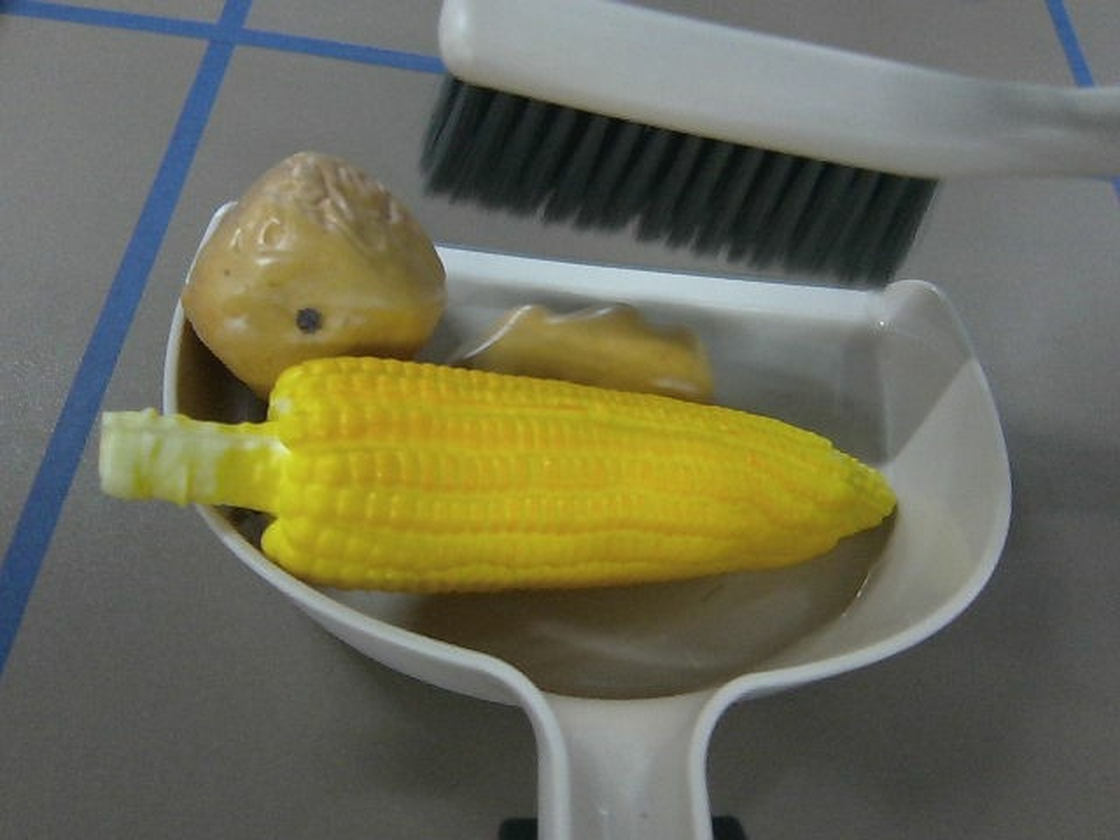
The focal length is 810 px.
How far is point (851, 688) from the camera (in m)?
0.241
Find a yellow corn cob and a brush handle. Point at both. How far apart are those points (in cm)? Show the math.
Yellow corn cob: at (413, 476), depth ≈ 16.6 cm
Brush handle: at (616, 60), depth ≈ 15.3 cm
Difference in the image plane ≈ 8.9 cm
Depth difference = 16.6 - 15.3 = 1.3 cm
Total distance = sqrt(difference in the image plane^2 + depth difference^2) = sqrt(8.9^2 + 1.3^2) = 9.0 cm
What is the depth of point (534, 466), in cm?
17.8
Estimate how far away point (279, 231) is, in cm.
17.7
